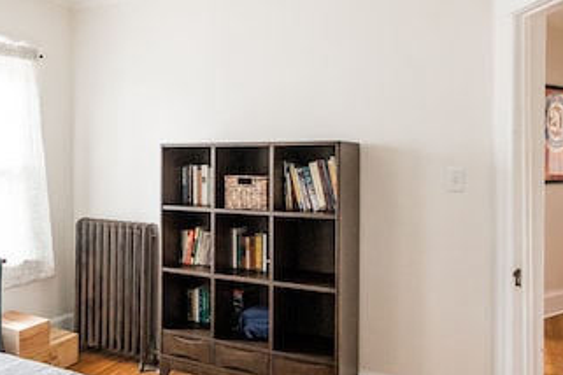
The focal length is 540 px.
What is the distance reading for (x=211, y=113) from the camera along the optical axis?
3490 millimetres

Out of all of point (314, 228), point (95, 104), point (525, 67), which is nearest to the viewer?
point (525, 67)

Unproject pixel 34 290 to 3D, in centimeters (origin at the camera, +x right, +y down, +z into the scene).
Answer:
(-173, 72, 355)

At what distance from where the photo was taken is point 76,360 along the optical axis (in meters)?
3.52

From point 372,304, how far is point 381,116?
1046mm

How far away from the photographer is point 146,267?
3.53 metres

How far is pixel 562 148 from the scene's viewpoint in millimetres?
5419

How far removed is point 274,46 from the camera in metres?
3.33

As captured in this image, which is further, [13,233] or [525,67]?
[13,233]

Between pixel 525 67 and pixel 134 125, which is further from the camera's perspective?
pixel 134 125

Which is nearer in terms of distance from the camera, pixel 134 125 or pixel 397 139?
pixel 397 139

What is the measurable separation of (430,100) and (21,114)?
2505 millimetres

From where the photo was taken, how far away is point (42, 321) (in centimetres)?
318

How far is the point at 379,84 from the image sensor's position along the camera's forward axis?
313 centimetres

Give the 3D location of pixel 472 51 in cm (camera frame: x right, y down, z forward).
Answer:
(93, -69, 296)

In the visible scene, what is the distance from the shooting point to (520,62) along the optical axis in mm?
2733

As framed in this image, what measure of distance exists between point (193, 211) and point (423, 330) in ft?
4.58

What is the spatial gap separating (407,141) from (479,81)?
443 millimetres

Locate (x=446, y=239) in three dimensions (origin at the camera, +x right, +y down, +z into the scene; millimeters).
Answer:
(826, 266, 3050)

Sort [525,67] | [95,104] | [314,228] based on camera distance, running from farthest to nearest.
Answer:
[95,104] → [314,228] → [525,67]

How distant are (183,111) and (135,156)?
49 centimetres

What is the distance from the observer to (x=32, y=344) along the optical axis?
10.0 feet

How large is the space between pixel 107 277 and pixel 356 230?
1.71 meters
